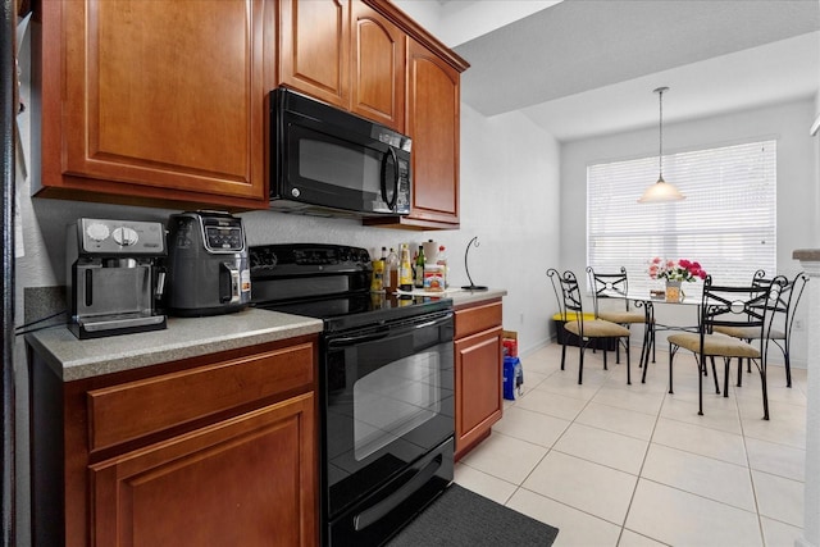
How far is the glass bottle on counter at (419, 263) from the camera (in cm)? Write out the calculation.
Edge pixels: (420, 244), (417, 288)
Actual size ≈ 28.8 cm
Apparent size = √((420 - 417)² + (288 - 244)²) = 44 px
Focal length ≈ 390 px
Distance = focal length · actual size / apparent size = 390 · 28.8 / 44 = 255.3 cm
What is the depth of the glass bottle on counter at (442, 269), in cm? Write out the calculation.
Edge pixels: (440, 244), (445, 288)
Actual size ≈ 29.3 cm
Apparent size = √((445 - 440)² + (288 - 244)²) = 44 px
Distance = focal length · actual size / apparent size = 390 · 29.3 / 44 = 259.7 cm
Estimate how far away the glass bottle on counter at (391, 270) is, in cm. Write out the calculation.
Edge pixels: (392, 247), (390, 293)
Actual size ≈ 27.3 cm
Apparent size = √((392 - 390)² + (293 - 247)²) = 46 px
Distance = focal length · actual size / apparent size = 390 · 27.3 / 46 = 231.5 cm
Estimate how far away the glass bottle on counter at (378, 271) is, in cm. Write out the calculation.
Edge pixels: (381, 247), (379, 291)
Actual size ≈ 25.9 cm
Apparent size = √((381 - 379)² + (291 - 247)²) = 44 px
Distance = focal length · actual size / apparent size = 390 · 25.9 / 44 = 229.6 cm
